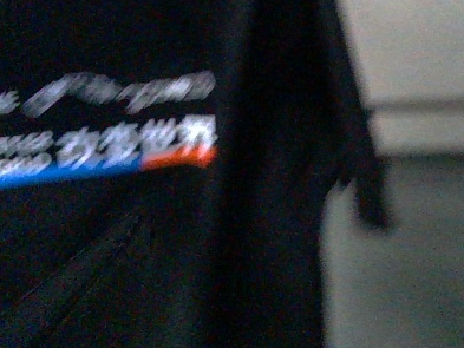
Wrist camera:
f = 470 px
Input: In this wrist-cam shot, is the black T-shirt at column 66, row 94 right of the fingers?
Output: no
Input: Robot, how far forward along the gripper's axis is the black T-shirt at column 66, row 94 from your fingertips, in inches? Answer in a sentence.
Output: Along the gripper's pointing direction, the black T-shirt at column 66, row 94 lies ahead of the fingertips by 9.1 inches.
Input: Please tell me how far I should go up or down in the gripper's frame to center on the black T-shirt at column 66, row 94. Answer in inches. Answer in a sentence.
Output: The up/down move of the end effector in its own frame that lines it up with the black T-shirt at column 66, row 94 is 3.7 inches down.
